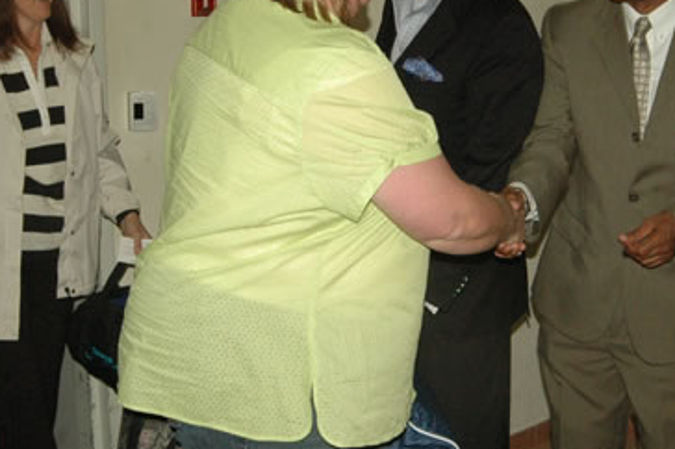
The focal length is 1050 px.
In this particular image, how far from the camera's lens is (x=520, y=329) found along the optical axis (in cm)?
385

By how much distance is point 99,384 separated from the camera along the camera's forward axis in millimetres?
3758

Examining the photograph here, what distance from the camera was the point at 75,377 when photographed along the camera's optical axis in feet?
12.7

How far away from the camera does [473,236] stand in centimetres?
171

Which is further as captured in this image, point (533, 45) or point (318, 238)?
point (533, 45)

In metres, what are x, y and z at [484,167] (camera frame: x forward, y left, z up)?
(2.66, -0.38, 0.14)

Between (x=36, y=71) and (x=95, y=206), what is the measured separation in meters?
0.43

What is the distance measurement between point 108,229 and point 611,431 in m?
1.88

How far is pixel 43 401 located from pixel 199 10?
4.78 ft

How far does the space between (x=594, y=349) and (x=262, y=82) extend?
151cm

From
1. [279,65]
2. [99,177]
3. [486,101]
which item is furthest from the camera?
[99,177]

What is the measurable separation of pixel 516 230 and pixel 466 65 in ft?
2.46

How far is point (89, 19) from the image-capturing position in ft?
11.6

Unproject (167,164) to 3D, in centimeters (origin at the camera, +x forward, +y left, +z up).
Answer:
(185, 29, 11)

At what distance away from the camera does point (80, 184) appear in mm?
3121

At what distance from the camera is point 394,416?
5.67ft

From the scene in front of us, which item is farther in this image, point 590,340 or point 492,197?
point 590,340

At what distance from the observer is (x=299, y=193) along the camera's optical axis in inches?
62.9

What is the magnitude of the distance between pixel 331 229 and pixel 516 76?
1.19 meters

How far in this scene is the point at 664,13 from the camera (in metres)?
2.67

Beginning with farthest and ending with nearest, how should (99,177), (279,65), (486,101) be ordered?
1. (99,177)
2. (486,101)
3. (279,65)

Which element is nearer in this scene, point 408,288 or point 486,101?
point 408,288

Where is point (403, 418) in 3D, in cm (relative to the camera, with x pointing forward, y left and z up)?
(175, -11, -32)
